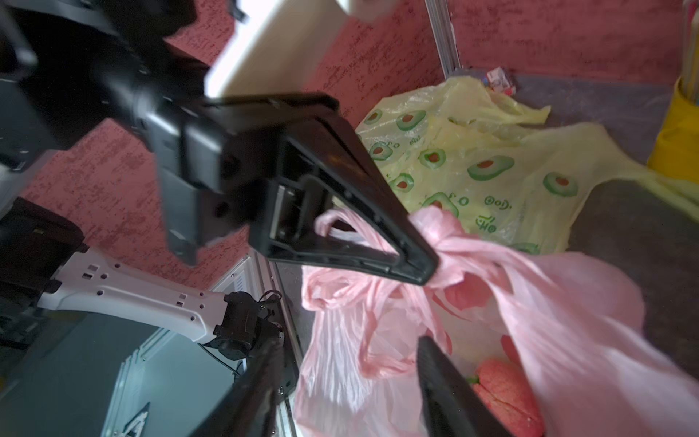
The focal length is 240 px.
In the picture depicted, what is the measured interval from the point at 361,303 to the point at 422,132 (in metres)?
0.507

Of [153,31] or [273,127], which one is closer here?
[273,127]

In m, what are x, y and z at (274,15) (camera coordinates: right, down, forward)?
(-0.024, -0.063, 0.084)

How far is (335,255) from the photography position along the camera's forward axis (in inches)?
4.47

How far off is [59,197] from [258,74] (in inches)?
26.62

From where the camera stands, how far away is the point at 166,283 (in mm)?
348

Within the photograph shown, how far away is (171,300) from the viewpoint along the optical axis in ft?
1.120

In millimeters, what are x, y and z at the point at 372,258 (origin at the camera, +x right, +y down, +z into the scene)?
(12, 19, 110)

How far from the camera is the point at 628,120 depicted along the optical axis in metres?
0.378

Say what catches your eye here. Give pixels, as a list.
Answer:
- peach (502,389)
- twisted handle strand (459,241)

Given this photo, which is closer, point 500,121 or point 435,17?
point 500,121

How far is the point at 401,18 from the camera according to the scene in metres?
0.615

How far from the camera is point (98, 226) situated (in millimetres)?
547

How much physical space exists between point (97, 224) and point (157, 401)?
1.346 ft

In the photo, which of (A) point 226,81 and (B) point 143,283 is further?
(B) point 143,283

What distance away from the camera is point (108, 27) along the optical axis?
0.338ft

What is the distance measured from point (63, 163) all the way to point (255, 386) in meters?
0.672

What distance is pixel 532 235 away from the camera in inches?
12.87
